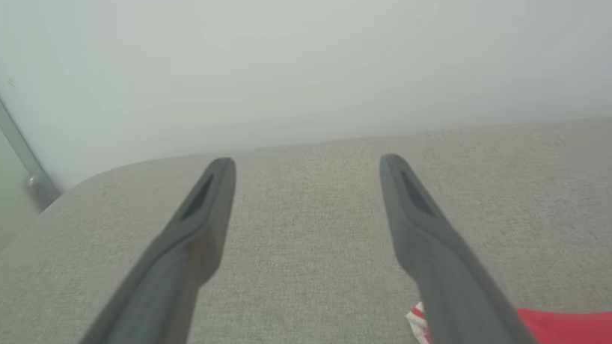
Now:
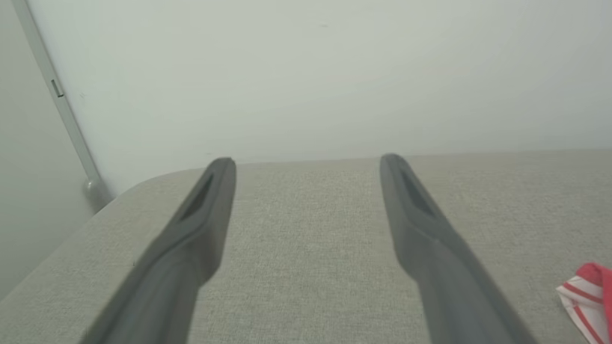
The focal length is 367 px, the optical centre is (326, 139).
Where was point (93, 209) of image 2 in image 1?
[37, 206]
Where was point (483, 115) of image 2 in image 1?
[457, 86]
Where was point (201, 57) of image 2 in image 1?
[143, 32]
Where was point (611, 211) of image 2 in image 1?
[602, 198]
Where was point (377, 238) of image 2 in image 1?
[350, 245]
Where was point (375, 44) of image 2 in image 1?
[339, 12]
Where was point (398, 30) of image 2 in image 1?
out of view
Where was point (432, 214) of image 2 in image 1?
on the gripper
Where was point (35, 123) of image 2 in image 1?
out of view
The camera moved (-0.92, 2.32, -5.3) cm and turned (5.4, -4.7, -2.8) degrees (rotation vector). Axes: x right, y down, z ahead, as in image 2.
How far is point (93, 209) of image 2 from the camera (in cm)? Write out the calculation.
Match in image 1: (37, 206)
Lens distortion: too large to triangulate
Depth ≈ 83.7 cm
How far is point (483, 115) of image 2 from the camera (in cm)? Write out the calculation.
Match in image 1: (457, 86)
Lens distortion: small
Without the rotation = (457, 86) rotated by (-5.4, 4.7, 2.8) degrees = (492, 127)
Disparity in y = 127 - 115 = 12 px
Pixels from centre = 127 - 139 = -12 px
Depth = (focal length * move down - pixels from centre * move ahead) / disparity = (367 * 2.32 - (-12) * (-5.3)) / 12 = (851.44 - 63.6) / 12 = 787.84 / 12 = 65.7 cm
